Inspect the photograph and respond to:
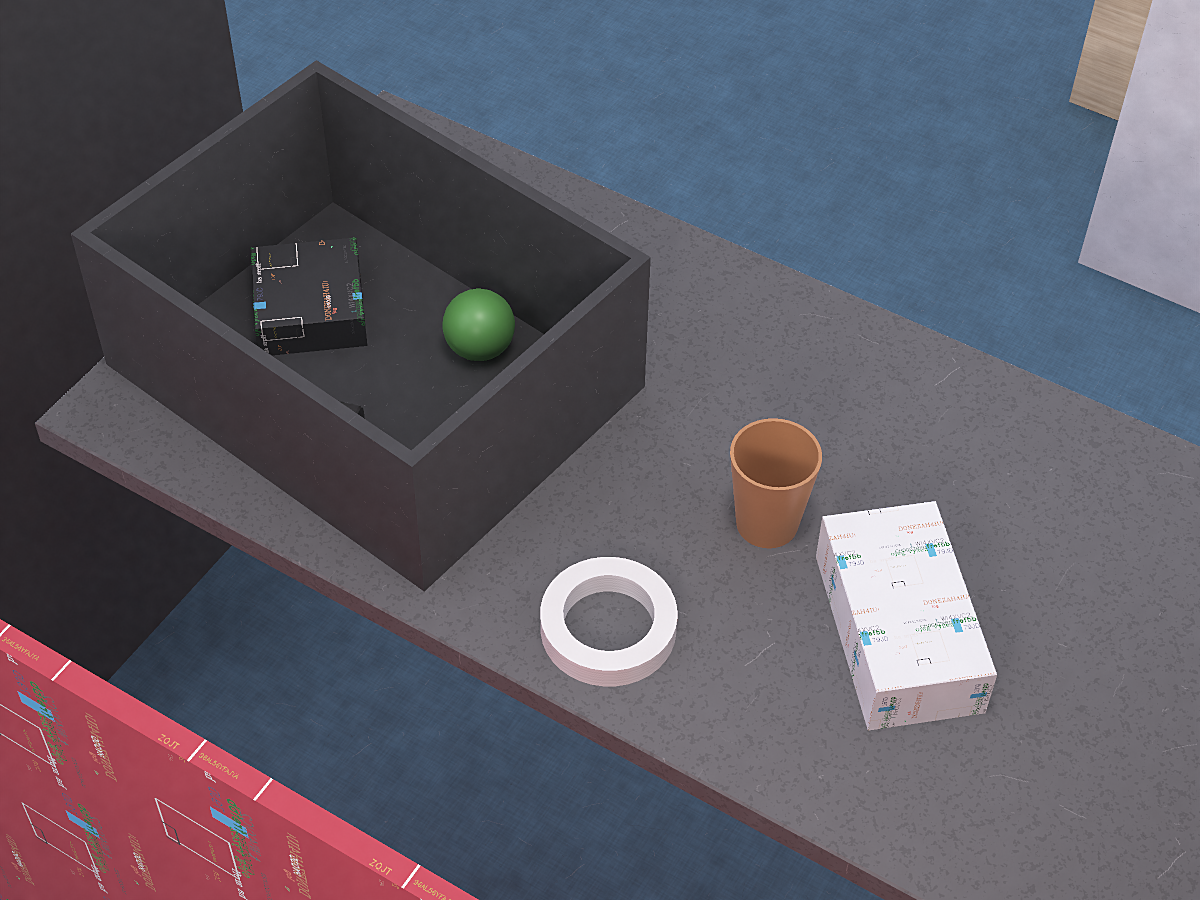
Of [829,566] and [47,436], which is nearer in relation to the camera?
[829,566]

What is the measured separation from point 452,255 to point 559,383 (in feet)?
0.864

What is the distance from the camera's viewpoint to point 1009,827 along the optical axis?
1548mm

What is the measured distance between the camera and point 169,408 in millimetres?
1804

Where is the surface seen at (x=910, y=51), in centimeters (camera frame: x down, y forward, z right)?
(-67.7, 336.5, 52.7)

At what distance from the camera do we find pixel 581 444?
5.851ft

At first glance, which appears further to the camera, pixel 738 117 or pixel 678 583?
pixel 738 117

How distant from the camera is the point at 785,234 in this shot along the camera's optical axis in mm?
3085

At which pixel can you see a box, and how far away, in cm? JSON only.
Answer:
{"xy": [308, 296], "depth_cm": 183.8}

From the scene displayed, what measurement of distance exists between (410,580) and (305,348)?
0.924 ft

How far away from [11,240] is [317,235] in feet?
1.063

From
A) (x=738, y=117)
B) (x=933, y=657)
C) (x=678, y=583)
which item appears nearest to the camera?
(x=933, y=657)

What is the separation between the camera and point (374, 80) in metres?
3.301

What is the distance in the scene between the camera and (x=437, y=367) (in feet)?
6.029

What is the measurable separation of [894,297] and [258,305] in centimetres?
140.2

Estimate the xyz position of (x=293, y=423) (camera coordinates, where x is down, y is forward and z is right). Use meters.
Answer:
(-0.022, 1.646, -0.255)

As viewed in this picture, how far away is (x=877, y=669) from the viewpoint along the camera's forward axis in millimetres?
1568

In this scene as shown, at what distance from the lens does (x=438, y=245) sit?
1.892 m
